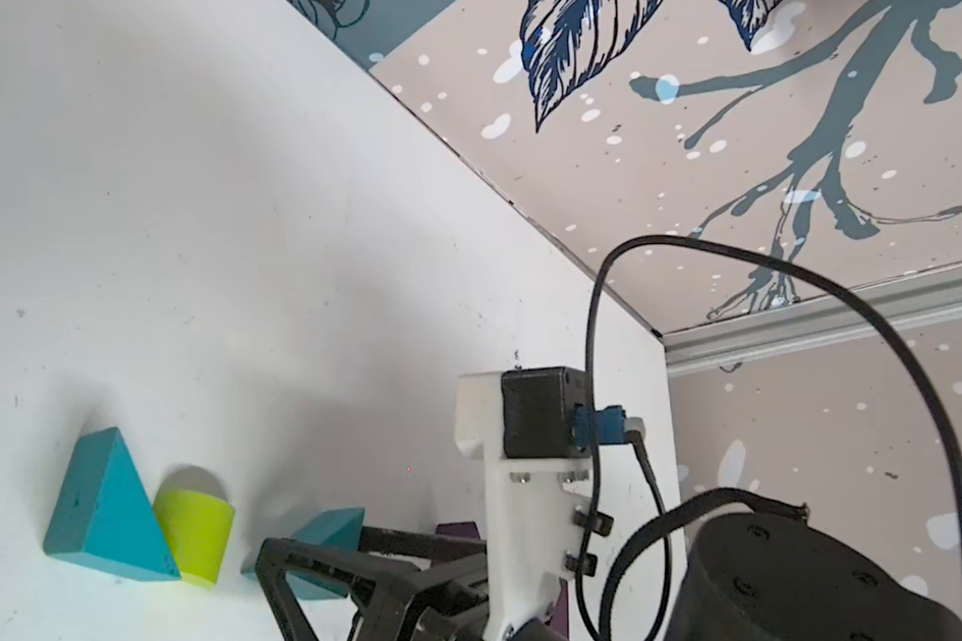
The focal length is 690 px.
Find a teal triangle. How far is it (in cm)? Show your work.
Pixel: (105, 532)
Opposite edges: (43, 543), (149, 500)
Apparent span = √((149 − 43)² + (543 − 500)²) = 114 px
Actual span ≈ 3.8 cm
Distance = focal length × actual span / apparent span = 690 × 3.8 / 114 = 23.0 cm
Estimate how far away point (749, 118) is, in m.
0.556
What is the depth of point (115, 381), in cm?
27.9
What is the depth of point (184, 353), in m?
0.307
